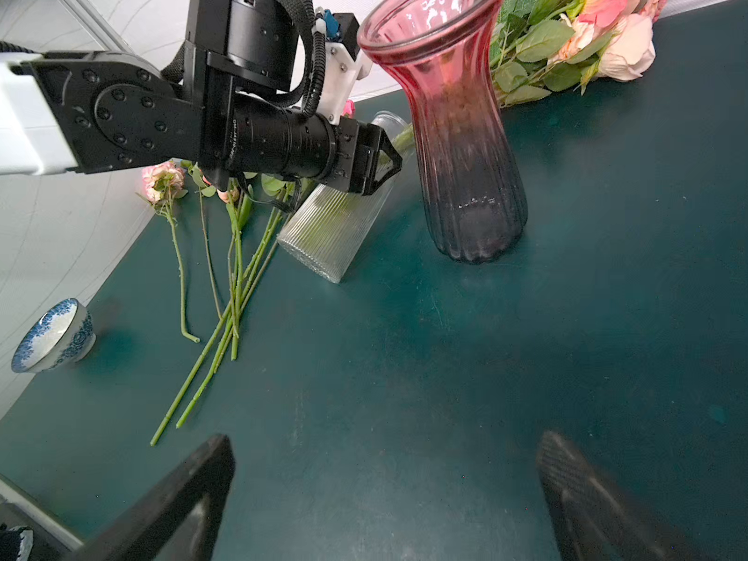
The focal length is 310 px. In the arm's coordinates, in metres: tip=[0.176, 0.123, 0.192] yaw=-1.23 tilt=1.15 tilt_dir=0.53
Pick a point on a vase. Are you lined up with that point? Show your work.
Vase: at (425, 39)
Going straight down, the gripper lands at: (476, 502)
Gap right in the picture ~ 0.037 m, after correcting for the viewing angle (in raw pixels, the point is left of the landing spot)
Gap up in the picture ~ 0.196 m
Picture right, in the arm's axes = (cos(yaw), sin(yaw)) = (cos(-1.23), sin(-1.23)) = (0.334, -0.942)
Picture up, in the arm's axes = (-sin(yaw), cos(yaw)) = (0.942, 0.334)
Move = gap right * picture right + gap up * picture up = 0.037 * (0.334, -0.942) + 0.196 * (0.942, 0.334) = (0.197, 0.031) m
Target = tip + move = (0.176, 0.123) + (0.197, 0.031) = (0.373, 0.154) m
Length of the move = sqrt(0.197**2 + 0.031**2) = 0.199 m
Lined up (within 0.02 m)? 0.199 >= 0.02, so no
